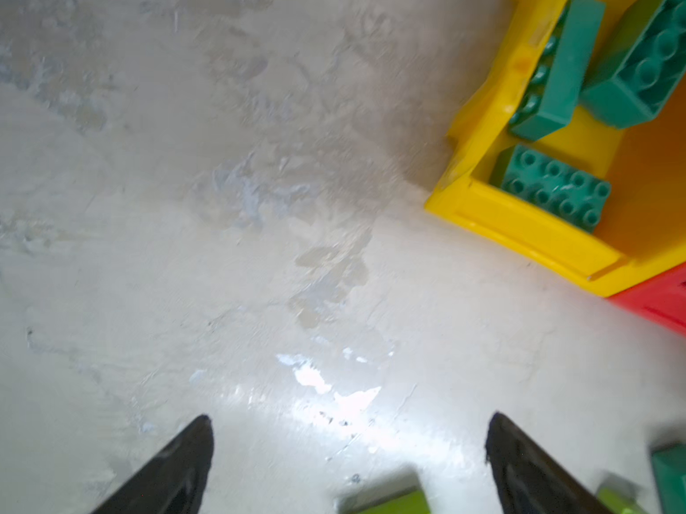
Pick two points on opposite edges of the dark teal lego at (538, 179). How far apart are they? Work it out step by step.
Physical size ≈ 6.8 cm
Opposite edges: (497, 160), (602, 209)
Apparent size = sqrt((602 - 497)^2 + (209 - 160)^2) = 116 px
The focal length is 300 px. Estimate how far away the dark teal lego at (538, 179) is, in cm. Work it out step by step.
Depth = focal length * physical size / apparent size = 300 * 6.8 / 116 = 17.6 cm
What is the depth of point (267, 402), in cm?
20.3
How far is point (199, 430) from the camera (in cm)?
8.3
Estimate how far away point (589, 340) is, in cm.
20.9
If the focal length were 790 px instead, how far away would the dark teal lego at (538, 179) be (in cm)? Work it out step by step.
Depth = focal length * physical size / apparent size = 790 * 6.8 / 116 = 46.3 cm
